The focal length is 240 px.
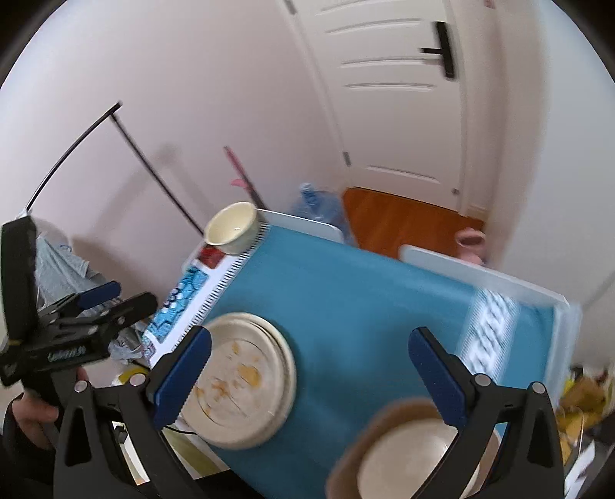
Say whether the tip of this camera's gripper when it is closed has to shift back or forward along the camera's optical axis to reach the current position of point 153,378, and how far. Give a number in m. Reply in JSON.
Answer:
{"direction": "back", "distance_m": 0.063}

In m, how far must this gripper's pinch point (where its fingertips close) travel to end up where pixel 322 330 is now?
0.202

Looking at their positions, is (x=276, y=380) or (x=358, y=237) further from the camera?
(x=358, y=237)

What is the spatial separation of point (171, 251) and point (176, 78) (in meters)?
0.708

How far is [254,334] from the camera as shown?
1.013 feet

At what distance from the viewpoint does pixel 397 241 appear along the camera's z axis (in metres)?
1.285

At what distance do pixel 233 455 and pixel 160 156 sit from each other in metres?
0.914

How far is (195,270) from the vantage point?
0.483 meters

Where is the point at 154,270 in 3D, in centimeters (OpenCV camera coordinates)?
(-62.5, 4.0, 82.0)

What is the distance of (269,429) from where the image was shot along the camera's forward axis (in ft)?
0.758

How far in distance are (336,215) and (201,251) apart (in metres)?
0.719

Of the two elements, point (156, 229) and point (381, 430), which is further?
point (156, 229)

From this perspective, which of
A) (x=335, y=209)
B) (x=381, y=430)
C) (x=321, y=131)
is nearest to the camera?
(x=381, y=430)

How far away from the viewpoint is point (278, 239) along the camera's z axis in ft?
1.499

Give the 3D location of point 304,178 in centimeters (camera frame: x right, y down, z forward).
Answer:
(-1.7, -48.8, 133.0)

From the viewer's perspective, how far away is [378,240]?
4.373 feet

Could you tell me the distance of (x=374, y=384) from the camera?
0.831ft

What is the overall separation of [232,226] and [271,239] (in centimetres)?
9.9

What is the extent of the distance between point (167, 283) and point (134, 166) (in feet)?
1.659

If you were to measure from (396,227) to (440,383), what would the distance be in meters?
1.385

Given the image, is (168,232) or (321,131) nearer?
(168,232)

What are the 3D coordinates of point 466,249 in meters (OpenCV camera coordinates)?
(0.502, -0.037, 0.620)

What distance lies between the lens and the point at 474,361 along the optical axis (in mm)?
216

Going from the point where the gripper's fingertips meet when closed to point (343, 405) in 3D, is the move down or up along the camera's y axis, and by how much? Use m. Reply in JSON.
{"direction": "down", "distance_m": 0.142}

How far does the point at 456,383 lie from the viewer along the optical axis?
64 mm

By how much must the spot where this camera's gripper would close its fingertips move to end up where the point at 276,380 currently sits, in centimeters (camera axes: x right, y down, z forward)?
(-3.9, 10.8, 13.0)

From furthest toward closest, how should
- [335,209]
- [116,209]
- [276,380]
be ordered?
[335,209]
[116,209]
[276,380]
